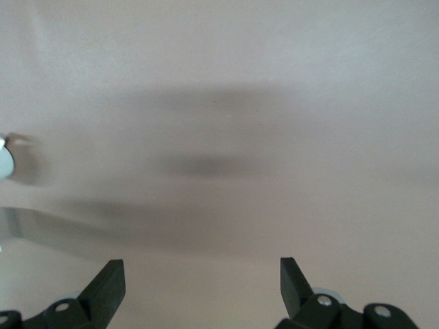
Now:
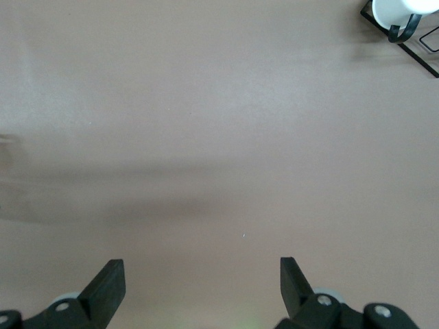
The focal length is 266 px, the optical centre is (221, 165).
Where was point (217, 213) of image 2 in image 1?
[280, 260]
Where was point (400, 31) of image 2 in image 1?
out of view
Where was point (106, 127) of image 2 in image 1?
[140, 136]
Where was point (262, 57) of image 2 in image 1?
[386, 42]
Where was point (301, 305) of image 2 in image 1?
on the gripper
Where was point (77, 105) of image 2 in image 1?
[103, 105]
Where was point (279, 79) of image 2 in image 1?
[410, 82]
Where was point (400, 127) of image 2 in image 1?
out of view
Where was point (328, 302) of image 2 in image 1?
on the gripper
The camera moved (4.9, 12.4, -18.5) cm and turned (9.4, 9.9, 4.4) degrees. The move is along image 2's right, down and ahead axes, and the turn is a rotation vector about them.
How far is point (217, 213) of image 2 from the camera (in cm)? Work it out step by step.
In image 1: (280, 260)
Lens distortion: small
With the camera's turn undone = (280, 260) rotated by (-9.4, -9.9, -4.4) degrees = (245, 306)
Parallax in y = 306 − 213 = 93 px
Pixels from centre = 306 − 165 = 141 px
Depth = (focal length × move down − pixels from centre × move ahead) / parallax = (266 × 12.4 − 141 × (-18.5)) / 93 = (3298.4 − (-2608.5)) / 93 = 5906.9 / 93 = 63.5 cm
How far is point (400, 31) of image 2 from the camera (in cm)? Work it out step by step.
In image 1: out of view, so can't triangulate
Estimated depth ≈ 48.6 cm
